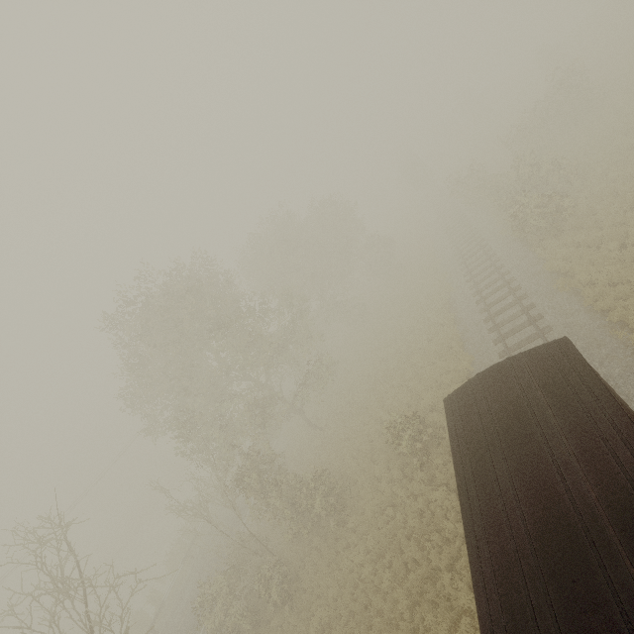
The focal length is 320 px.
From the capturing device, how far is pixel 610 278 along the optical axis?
1397 centimetres

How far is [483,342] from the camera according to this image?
17.0m

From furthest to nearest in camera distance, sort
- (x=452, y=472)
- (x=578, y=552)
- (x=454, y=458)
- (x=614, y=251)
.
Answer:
(x=614, y=251) → (x=452, y=472) → (x=454, y=458) → (x=578, y=552)

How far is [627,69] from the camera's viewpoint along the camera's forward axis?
83.3 feet

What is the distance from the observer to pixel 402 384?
68.2 feet

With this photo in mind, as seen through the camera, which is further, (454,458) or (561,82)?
(561,82)

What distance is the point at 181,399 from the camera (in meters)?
22.6

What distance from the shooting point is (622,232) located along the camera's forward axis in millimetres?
14836

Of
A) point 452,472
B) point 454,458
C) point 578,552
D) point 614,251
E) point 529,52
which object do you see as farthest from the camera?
point 529,52

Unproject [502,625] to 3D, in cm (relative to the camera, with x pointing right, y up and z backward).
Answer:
(285, -474, -487)

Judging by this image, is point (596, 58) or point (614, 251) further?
point (596, 58)

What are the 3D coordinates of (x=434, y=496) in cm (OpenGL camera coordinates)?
(496, -760, -1340)

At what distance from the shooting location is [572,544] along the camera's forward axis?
4.77 metres

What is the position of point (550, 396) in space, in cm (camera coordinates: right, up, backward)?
(488, -167, -663)

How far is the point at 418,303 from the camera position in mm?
26250

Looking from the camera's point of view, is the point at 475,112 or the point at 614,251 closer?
the point at 614,251

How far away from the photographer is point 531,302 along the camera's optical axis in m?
16.0

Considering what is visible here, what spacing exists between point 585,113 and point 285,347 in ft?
98.1

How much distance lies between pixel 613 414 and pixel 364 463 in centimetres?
1500
